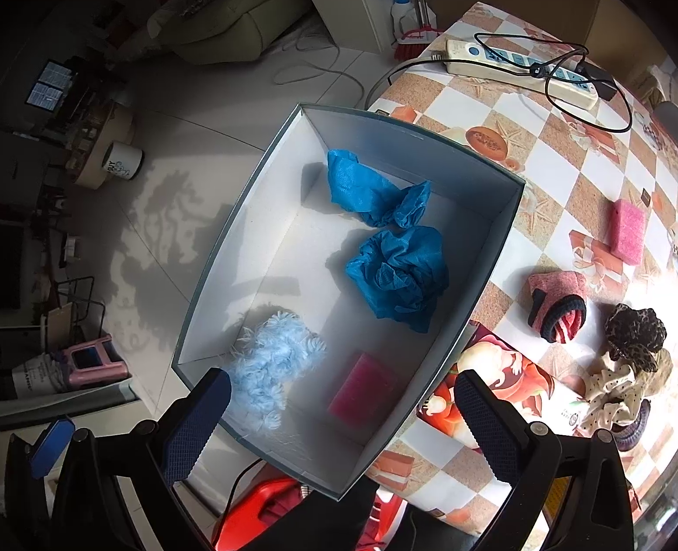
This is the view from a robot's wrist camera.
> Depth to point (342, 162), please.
about 21.8 centimeters
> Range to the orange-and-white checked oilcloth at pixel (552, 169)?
about 22.1 centimeters
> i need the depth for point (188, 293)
about 109.0 centimeters
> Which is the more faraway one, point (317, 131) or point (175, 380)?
point (175, 380)
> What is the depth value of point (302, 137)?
about 24.0 centimeters
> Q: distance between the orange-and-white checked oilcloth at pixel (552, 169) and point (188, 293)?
about 129.0 centimeters
